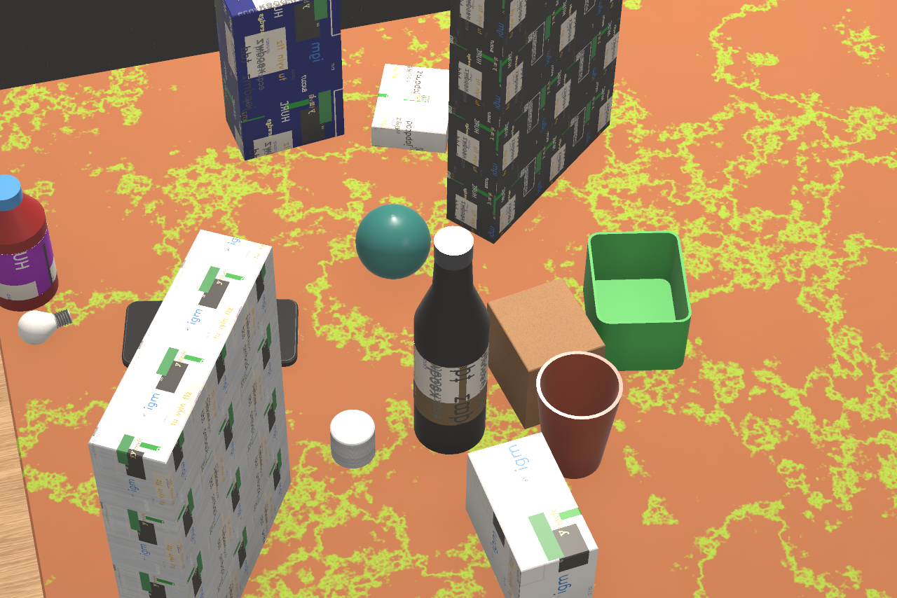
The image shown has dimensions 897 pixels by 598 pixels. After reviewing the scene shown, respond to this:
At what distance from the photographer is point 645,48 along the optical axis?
2.000 m

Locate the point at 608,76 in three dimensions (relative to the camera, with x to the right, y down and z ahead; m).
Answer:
(0.148, -0.206, 1.869)

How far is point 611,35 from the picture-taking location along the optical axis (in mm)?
1827

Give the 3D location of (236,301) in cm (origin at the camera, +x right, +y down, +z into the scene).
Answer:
(-14.7, 0.2, 139.9)

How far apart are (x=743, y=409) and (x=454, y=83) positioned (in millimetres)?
369

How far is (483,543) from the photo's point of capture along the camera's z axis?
1.606 metres

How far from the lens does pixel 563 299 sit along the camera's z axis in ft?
5.520

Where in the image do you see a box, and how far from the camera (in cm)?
[412, 109], 190.1 cm

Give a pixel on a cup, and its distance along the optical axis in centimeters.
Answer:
[577, 395], 165.7 centimeters

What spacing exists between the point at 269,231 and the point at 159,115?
0.187 m

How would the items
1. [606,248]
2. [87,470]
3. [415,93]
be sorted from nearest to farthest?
[87,470], [606,248], [415,93]

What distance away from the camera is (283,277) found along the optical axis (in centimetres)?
179.8

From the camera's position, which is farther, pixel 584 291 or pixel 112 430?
pixel 584 291

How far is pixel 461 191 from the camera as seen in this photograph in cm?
180.6

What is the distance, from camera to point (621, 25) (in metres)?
2.022

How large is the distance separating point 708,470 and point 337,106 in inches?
19.75

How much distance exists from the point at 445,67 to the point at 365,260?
0.967ft

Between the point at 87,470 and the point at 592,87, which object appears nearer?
the point at 87,470

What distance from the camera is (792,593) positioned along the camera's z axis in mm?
1591
